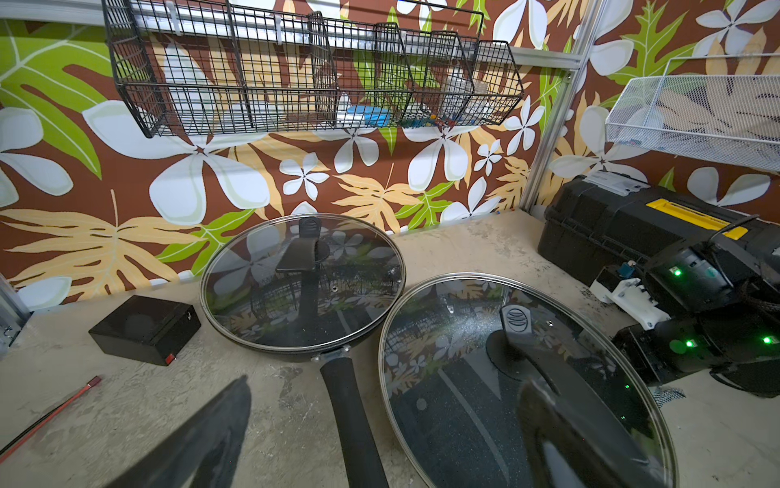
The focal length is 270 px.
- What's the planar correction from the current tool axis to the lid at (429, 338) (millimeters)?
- Right 56 millimeters and down 183 millimeters
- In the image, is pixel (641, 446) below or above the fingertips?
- Below
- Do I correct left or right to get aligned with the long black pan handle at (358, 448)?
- Left
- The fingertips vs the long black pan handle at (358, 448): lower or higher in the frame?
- Higher
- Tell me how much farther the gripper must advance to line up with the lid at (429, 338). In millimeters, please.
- 205 millimeters
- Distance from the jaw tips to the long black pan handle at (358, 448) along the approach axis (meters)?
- 0.069 meters
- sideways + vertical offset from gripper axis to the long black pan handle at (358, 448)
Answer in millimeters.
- Left 24 millimeters and down 163 millimeters
